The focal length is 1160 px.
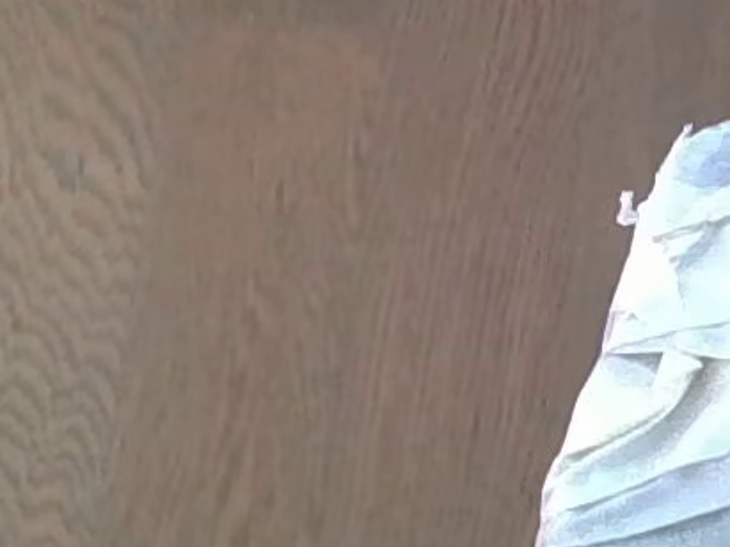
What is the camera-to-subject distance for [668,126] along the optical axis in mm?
678

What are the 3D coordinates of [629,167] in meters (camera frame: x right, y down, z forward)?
(0.161, -0.064, 0.683)

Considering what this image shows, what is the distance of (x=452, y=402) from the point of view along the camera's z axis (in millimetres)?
698

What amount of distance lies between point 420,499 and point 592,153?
0.757 ft

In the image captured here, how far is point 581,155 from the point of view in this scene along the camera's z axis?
693 millimetres

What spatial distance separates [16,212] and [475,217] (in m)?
0.29

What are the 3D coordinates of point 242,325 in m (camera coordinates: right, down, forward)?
(-0.068, 0.031, 0.736)

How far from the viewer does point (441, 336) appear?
0.70 m

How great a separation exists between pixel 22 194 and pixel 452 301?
0.28 meters

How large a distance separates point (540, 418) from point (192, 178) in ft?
0.86

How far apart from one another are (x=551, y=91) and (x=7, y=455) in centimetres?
39.5

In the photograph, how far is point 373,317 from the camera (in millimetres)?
716

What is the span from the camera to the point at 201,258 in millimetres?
748

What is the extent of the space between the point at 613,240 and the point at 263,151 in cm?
22.5

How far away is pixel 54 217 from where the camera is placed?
2.545 ft

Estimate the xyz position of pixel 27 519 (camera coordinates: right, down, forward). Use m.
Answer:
(-0.193, 0.146, 0.757)

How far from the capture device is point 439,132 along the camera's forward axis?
0.72 m

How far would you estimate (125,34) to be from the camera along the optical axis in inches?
30.62
